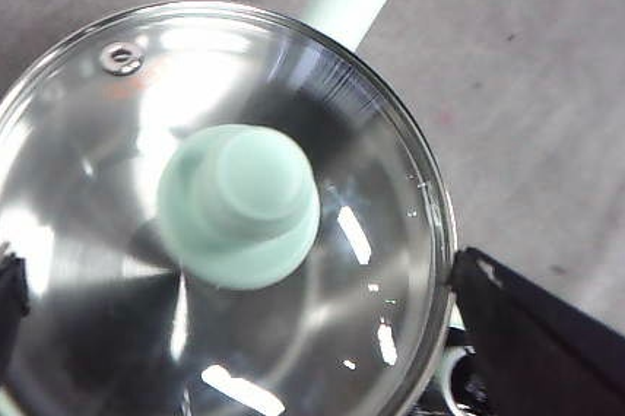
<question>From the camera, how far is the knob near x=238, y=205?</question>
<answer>Its depth is about 171 mm.</answer>
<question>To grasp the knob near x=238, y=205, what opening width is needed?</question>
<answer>That'd be about 50 mm.</answer>
